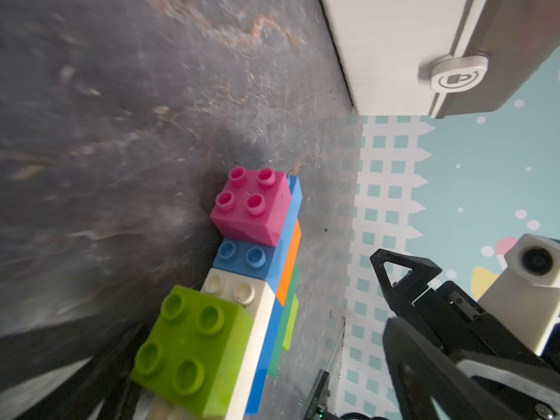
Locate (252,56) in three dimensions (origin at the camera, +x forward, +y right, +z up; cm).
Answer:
(14.2, -1.8, 8.9)

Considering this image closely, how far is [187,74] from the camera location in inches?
3.91

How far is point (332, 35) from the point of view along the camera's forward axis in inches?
10.47

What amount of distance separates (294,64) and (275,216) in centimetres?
14.8

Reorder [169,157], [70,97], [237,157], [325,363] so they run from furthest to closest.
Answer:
[325,363] > [237,157] > [169,157] > [70,97]

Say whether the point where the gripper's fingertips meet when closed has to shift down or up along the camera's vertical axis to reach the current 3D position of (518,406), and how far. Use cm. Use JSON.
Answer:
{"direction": "down", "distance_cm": 7.4}

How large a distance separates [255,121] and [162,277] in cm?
10.4

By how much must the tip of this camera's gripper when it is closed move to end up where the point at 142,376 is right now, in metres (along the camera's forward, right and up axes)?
(-0.018, -0.040, -0.005)

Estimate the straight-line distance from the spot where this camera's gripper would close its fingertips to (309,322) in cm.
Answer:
26.3

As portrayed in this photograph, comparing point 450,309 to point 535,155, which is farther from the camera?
point 535,155

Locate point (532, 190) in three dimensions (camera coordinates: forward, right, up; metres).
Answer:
(0.509, 0.504, 0.037)

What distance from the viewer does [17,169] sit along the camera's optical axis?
0.055m

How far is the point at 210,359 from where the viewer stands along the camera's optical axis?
0.254ft

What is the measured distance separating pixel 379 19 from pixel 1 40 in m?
0.277

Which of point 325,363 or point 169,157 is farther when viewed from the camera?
point 325,363

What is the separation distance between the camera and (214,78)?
11.5cm

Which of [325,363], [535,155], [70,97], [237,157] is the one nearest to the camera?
[70,97]

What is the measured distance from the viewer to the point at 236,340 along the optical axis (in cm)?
8.5

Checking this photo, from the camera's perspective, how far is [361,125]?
1.895 feet

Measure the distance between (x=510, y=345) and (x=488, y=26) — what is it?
0.854 feet

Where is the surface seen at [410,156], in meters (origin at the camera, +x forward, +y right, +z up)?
(0.597, 0.316, 0.122)

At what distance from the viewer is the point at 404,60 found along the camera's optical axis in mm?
284

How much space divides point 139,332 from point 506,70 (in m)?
0.417

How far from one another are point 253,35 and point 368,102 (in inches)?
12.44

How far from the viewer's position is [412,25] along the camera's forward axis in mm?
233

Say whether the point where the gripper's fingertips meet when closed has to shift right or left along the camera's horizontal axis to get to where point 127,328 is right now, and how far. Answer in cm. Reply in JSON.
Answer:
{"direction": "left", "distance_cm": 5.2}

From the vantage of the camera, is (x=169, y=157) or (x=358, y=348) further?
(x=358, y=348)
